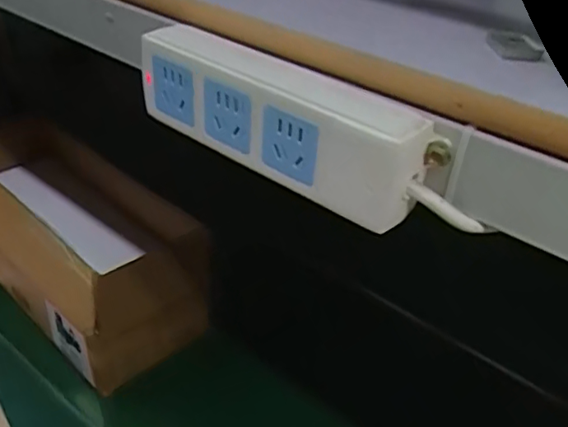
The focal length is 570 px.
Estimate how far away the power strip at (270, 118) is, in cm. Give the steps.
Endpoints: (141, 37), (417, 175)
True size: about 15.7 cm
Size in the image = sqrt((417 - 141)^2 + (175 - 37)^2) = 309 px
Depth = focal length * true size / size in the image = 570 * 15.7 / 309 = 29.0 cm
